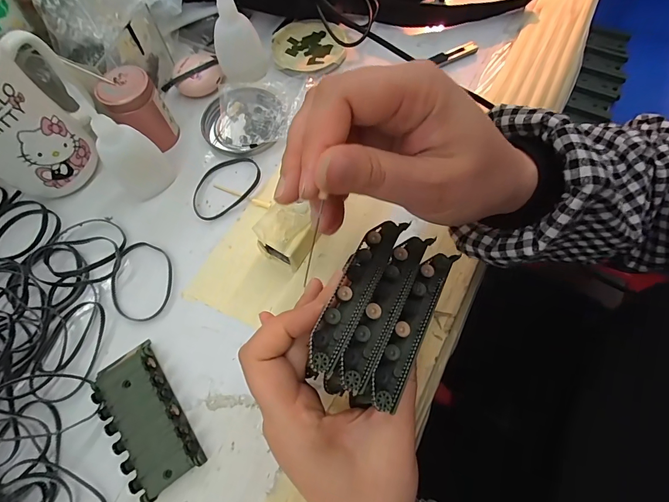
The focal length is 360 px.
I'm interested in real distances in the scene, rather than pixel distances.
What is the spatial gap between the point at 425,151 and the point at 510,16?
0.356 m

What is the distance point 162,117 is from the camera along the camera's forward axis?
1.063ft

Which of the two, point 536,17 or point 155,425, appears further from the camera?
point 536,17

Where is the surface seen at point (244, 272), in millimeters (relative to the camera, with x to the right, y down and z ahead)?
(-74, 18, 294)

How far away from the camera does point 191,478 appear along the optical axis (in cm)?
23.9

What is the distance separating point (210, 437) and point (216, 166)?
22.4 centimetres

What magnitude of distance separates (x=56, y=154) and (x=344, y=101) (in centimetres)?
28.1

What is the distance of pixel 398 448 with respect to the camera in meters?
0.175

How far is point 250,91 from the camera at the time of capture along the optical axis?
14.12 inches

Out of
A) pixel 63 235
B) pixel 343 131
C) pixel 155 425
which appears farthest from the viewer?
pixel 63 235

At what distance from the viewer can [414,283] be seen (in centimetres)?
19.7

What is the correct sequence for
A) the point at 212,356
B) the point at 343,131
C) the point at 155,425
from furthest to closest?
the point at 212,356, the point at 155,425, the point at 343,131

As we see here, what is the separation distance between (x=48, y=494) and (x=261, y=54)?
389 millimetres

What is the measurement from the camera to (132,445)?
0.238m

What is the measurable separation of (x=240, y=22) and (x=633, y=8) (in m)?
0.623

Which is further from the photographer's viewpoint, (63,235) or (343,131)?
(63,235)

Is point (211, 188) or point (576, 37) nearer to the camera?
point (211, 188)

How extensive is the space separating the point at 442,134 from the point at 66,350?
0.301 metres

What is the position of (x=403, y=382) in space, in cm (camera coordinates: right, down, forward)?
(3.3, 6.3, 17.6)

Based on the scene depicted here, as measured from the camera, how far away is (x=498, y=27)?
15.63 inches

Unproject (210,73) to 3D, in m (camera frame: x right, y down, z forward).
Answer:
(-0.125, -0.178, 0.358)

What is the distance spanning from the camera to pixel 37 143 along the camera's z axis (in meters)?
0.278

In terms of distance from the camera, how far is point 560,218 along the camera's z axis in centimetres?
19.5
